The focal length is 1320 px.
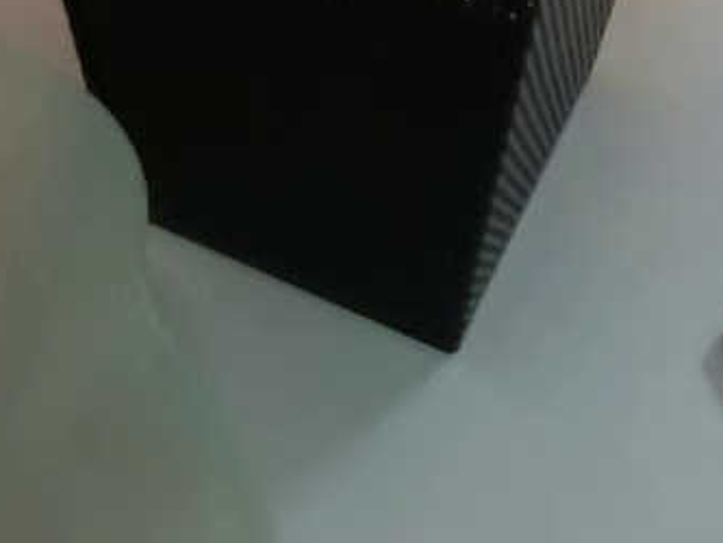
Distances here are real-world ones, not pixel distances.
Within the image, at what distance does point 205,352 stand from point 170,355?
0.205ft

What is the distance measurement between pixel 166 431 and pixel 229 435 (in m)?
0.05

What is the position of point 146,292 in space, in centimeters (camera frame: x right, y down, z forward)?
(-3.0, 0.3, 18.7)

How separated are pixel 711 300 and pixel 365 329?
6.6 cm

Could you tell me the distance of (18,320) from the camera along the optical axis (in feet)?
0.69

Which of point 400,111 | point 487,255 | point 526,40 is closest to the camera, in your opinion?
point 526,40

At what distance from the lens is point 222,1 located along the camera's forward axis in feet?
0.60

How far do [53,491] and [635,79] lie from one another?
0.478 feet

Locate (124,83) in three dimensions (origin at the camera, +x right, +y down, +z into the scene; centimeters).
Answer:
(-3.7, -2.9, 21.2)

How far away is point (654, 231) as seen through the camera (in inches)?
10.17

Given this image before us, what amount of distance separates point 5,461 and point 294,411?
5.2cm

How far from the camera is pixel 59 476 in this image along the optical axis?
201 mm

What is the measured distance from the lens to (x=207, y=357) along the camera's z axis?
0.798ft

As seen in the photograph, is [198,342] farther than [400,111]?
Yes

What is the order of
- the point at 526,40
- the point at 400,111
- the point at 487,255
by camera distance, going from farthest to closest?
the point at 487,255
the point at 400,111
the point at 526,40

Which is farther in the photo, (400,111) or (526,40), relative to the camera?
(400,111)

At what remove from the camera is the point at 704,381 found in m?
0.24

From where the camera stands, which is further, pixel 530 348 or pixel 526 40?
pixel 530 348

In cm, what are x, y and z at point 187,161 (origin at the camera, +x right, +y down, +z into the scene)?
(-2.9, -1.8, 22.5)

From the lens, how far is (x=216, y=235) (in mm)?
246

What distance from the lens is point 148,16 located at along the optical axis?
0.19 m

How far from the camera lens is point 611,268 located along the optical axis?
254 mm

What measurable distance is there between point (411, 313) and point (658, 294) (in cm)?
5.0
